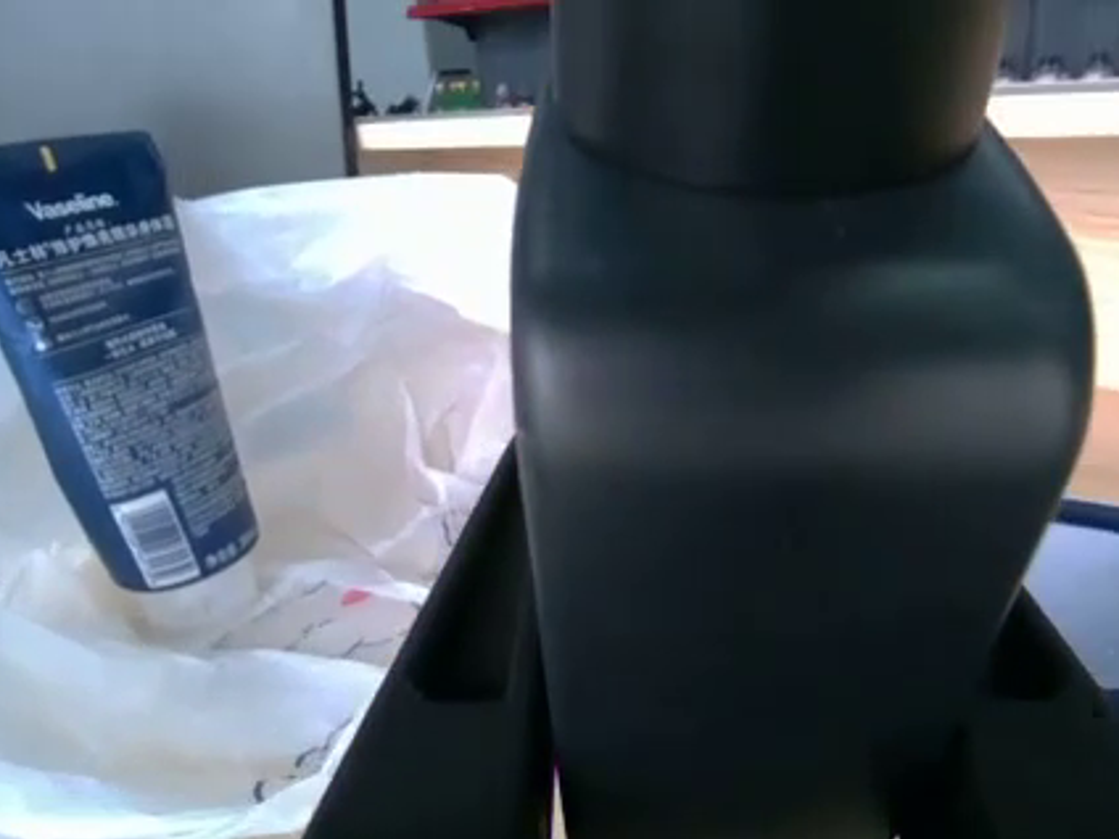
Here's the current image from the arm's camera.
The black bottle is where the tube has to end up. Which way does it move, left or right?
=> right
Does the black bottle need to move down or up in the image so that it reaches the tube?
=> up
Is the tube narrow enough relative to a 200 mm gripper opening? True or false?
=> true
Depth from the camera, the black bottle as reference: is the tube farther or closer?
=> farther
